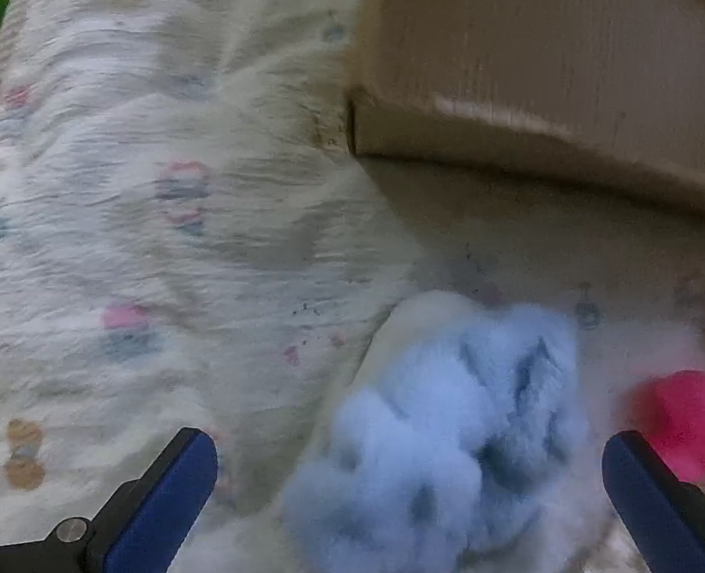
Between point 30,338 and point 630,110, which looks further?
point 630,110

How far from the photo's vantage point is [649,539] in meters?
0.070

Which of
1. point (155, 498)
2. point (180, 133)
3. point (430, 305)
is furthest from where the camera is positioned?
point (180, 133)

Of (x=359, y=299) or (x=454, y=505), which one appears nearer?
(x=454, y=505)

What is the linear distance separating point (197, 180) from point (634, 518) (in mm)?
159

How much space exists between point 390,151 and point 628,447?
11.0 cm

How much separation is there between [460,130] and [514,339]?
4.9 cm

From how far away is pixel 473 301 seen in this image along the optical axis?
15.0 centimetres

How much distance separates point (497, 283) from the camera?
15.5 centimetres

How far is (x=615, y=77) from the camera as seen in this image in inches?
6.46

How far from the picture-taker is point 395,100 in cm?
7.6

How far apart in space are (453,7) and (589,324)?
140 mm

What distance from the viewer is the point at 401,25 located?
164mm

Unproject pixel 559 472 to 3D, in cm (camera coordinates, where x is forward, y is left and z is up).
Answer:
(11.6, -5.9, -5.5)

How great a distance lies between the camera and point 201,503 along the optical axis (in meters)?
0.099

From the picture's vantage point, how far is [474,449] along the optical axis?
0.318 ft

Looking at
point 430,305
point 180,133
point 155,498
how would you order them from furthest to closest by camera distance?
1. point 180,133
2. point 430,305
3. point 155,498

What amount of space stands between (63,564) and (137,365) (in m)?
0.094

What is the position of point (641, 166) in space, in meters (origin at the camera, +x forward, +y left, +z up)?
(0.081, -0.060, 0.026)

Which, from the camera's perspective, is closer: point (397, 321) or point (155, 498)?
point (155, 498)

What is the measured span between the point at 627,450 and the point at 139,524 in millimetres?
107

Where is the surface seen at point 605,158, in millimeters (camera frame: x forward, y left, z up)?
(81, -51, 27)

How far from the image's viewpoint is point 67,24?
161mm
